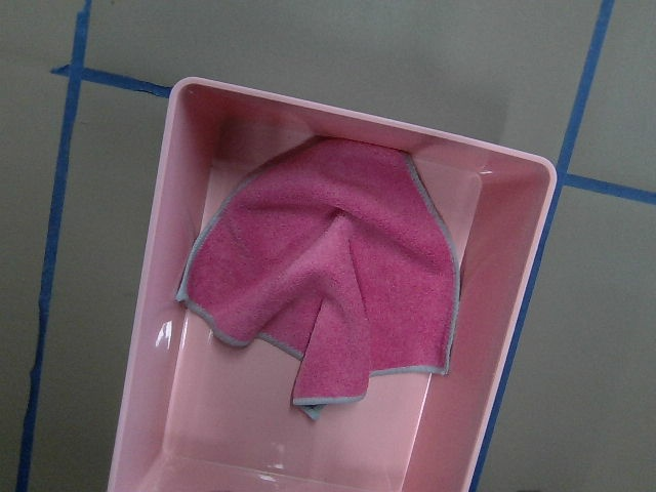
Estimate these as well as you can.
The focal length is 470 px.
> Planning a pinch grasp on the cloth: how wide is it? Answer in a sentence.
That'd be about 217 mm.
> I want to know how far the bin is from the camera. Answer in a sentence.
I'd say 351 mm.
